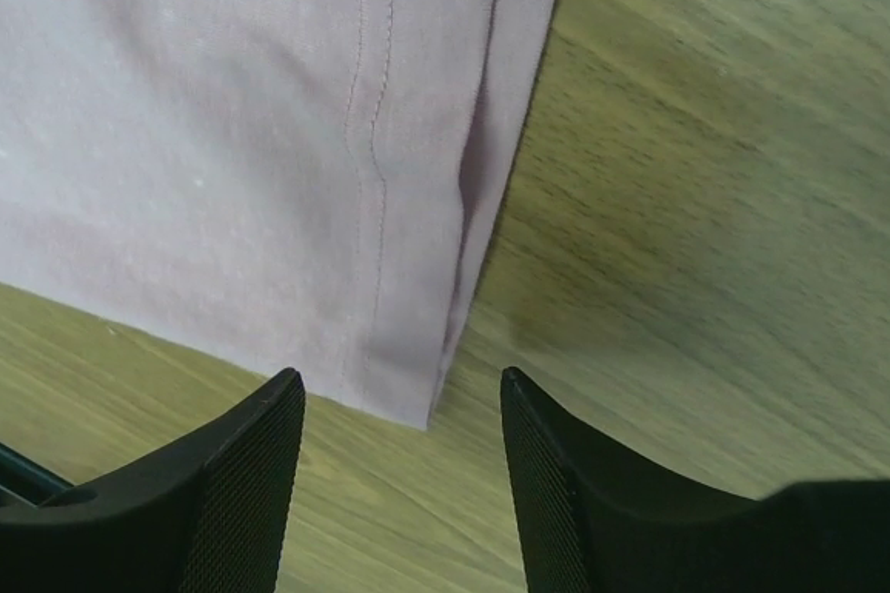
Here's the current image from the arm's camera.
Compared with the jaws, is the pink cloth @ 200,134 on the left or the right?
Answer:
Left.
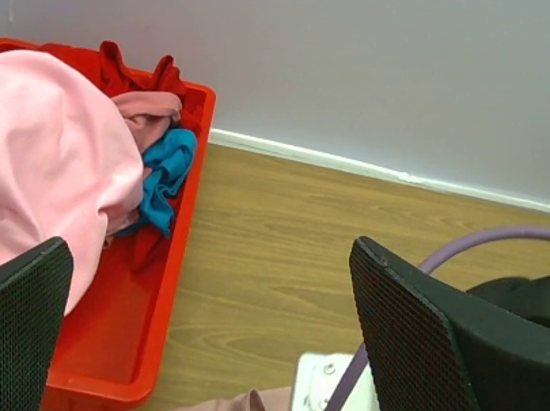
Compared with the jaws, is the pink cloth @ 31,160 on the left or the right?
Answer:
Left.
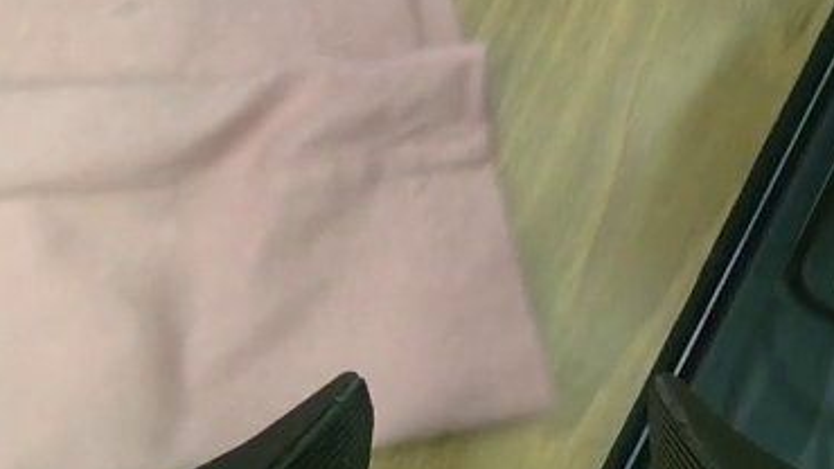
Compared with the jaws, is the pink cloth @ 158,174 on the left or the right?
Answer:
Left.
